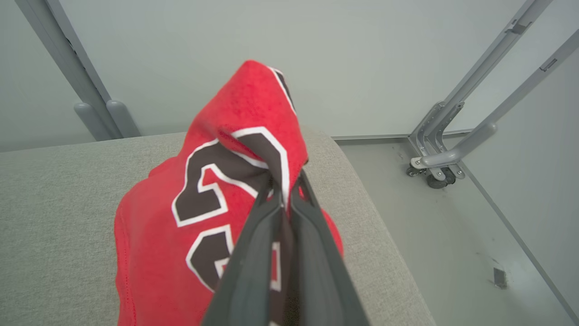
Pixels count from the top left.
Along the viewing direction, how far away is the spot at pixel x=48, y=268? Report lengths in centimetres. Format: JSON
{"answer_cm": 19.6}
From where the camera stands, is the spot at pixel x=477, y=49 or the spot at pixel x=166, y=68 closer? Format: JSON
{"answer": "spot at pixel x=166, y=68"}
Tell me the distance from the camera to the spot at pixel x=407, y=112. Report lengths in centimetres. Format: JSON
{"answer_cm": 83.9}
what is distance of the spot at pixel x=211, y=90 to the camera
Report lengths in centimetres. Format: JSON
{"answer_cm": 55.7}
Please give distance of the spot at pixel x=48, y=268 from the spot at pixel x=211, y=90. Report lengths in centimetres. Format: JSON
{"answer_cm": 45.8}
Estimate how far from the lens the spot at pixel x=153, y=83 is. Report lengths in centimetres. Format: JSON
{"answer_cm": 50.5}
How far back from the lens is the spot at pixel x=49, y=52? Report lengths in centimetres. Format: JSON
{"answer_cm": 39.9}
